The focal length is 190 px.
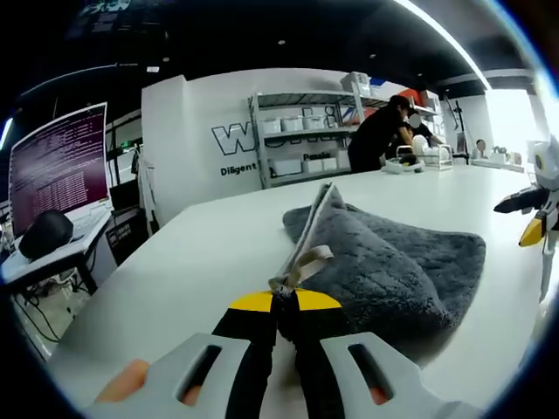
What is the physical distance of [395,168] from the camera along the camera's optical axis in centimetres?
95.8

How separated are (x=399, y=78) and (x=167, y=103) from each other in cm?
473.4

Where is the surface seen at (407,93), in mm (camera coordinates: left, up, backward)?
(-3221, 2976, -3247)

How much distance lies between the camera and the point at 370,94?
238.1cm

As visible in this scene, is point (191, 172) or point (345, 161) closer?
point (191, 172)

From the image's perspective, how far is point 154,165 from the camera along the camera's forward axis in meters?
2.100

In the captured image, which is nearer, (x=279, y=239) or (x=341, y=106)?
(x=279, y=239)

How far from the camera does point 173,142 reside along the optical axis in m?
2.148

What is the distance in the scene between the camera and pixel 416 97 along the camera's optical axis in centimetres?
332.0

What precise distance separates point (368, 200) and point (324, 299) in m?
0.495

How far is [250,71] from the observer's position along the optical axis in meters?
2.368

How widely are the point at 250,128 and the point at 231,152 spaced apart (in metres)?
0.455

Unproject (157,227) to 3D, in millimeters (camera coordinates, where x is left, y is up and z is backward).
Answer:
(1751, -255, -2161)

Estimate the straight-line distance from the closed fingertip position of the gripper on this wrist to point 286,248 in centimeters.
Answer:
19.1

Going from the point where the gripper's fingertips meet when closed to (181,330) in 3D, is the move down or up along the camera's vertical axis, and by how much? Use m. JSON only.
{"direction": "down", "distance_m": 0.080}

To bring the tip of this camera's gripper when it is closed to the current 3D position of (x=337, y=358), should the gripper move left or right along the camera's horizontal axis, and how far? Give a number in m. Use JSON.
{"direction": "right", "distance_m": 0.021}

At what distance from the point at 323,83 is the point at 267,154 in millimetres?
1725

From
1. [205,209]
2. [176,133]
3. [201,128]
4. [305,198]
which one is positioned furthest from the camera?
[201,128]

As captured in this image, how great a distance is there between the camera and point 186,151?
2243 mm

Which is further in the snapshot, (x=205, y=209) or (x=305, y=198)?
(x=205, y=209)

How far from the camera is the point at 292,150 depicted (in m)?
2.795

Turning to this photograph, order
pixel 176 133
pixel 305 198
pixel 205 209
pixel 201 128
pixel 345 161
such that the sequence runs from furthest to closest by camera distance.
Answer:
1. pixel 345 161
2. pixel 201 128
3. pixel 176 133
4. pixel 205 209
5. pixel 305 198

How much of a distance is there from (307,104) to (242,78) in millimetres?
1145

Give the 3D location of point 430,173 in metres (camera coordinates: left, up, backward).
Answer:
(-0.879, 0.214, -0.827)

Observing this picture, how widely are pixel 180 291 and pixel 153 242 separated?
334 millimetres

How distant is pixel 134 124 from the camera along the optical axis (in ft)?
7.619

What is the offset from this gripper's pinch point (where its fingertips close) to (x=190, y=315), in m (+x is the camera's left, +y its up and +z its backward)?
(0.105, -0.074, -0.046)
